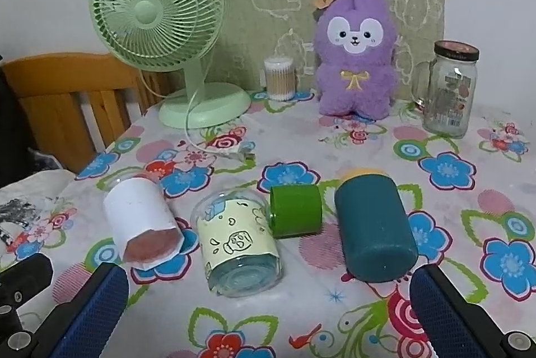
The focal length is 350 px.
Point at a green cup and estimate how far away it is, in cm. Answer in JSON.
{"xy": [293, 210], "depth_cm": 32.7}
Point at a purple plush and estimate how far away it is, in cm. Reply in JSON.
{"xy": [355, 33], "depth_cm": 51.1}
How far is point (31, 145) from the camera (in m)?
0.919
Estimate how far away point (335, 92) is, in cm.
54.5
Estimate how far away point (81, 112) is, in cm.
84.0
